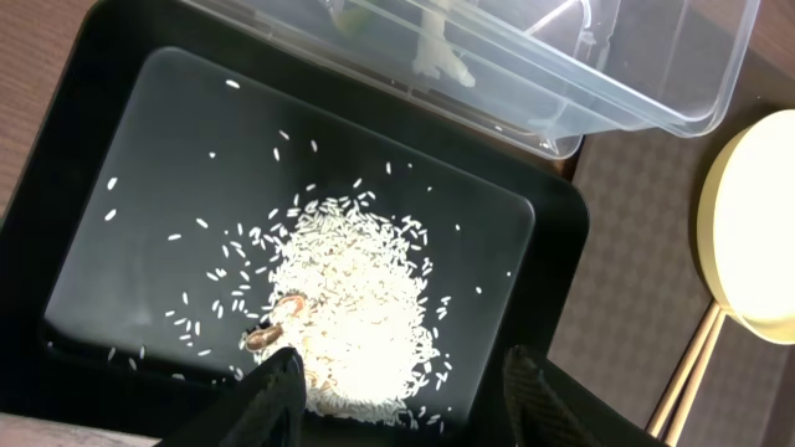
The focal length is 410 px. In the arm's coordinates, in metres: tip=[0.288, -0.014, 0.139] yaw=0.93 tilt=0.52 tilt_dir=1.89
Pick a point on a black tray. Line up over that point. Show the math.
Black tray: pixel (62, 385)
Where the gripper would land: (321, 273)
Offset right in the picture ~ -0.120 m
Offset up in the picture ~ -0.046 m
Picture right, in the arm's axes = (cos(yaw), sin(yaw)) = (cos(0.93), sin(0.93)) = (0.598, 0.802)
Picture up, in the arm's axes = (-sin(yaw), cos(yaw)) = (-0.802, 0.598)
Move = offset right * picture right + offset up * picture up = -0.120 * (0.598, 0.802) + (-0.046) * (-0.802, 0.598) = (-0.035, -0.124) m
Target = tip + move = (0.288, -0.014) + (-0.035, -0.124) = (0.253, -0.138) m
Length of the move = sqrt((-0.035)**2 + (-0.124)**2) = 0.129 m
Lined up to begin with (within 0.02 m)? 0.129 >= 0.02, so no
